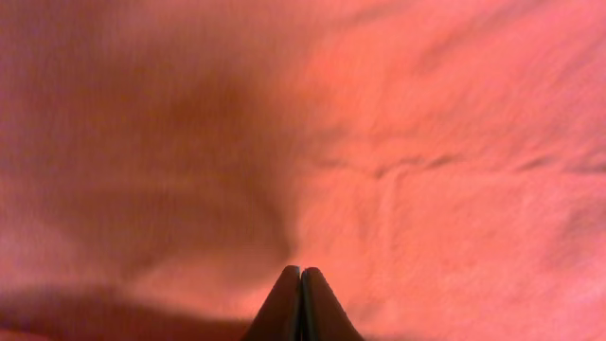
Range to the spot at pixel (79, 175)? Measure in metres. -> About 0.108 metres.
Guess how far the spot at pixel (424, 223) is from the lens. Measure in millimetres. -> About 112 millimetres.
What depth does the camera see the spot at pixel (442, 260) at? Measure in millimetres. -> About 113 millimetres.
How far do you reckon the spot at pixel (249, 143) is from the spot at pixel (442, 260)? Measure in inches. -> About 3.3 inches.
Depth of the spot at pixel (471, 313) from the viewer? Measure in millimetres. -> About 115 millimetres.
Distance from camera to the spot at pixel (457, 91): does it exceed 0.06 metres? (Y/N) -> Y.
